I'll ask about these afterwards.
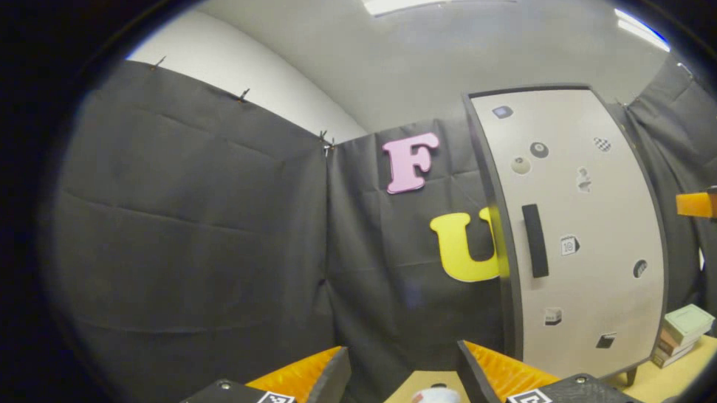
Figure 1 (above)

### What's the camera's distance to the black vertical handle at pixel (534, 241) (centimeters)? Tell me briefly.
It's about 33.1 centimeters away.

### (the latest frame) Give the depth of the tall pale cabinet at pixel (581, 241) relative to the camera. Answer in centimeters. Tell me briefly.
Close to 30.2 centimeters.

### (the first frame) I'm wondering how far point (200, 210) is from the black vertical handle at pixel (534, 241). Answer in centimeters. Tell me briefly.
It's about 91.8 centimeters.

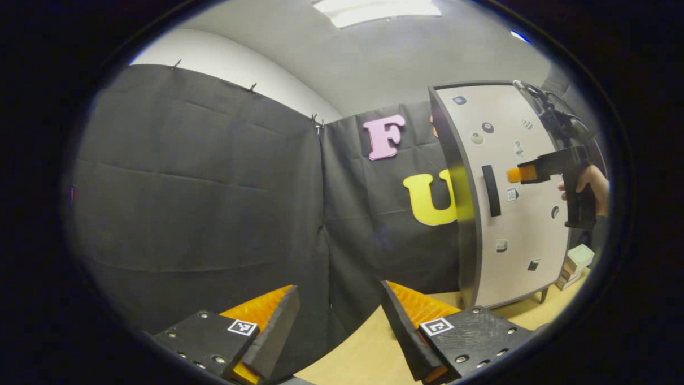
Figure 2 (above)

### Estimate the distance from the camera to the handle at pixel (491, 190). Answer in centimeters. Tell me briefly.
The handle at pixel (491, 190) sits about 35.1 centimeters away.

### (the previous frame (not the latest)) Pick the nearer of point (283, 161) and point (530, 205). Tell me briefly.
The closer one is point (530, 205).

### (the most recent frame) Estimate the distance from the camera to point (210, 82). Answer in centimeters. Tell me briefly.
Roughly 56.8 centimeters from the viewpoint.

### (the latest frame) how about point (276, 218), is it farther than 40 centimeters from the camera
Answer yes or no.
Yes.

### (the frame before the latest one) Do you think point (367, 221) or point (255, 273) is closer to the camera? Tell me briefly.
Point (255, 273) sits closer.

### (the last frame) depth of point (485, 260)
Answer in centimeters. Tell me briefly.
Approximately 34.9 centimeters.

